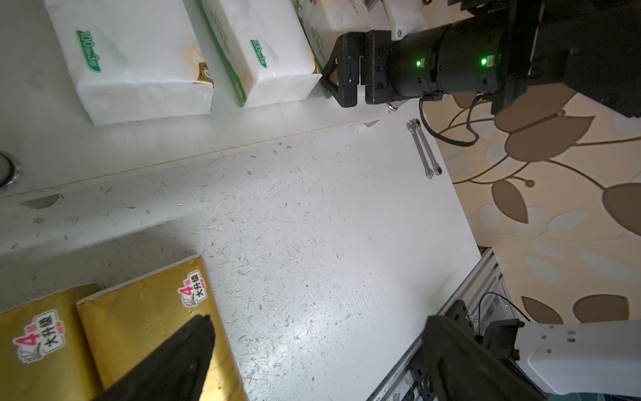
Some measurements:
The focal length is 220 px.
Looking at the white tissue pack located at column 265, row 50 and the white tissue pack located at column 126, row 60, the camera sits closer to the white tissue pack located at column 126, row 60.
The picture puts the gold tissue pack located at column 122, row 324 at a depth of 0.16 meters.
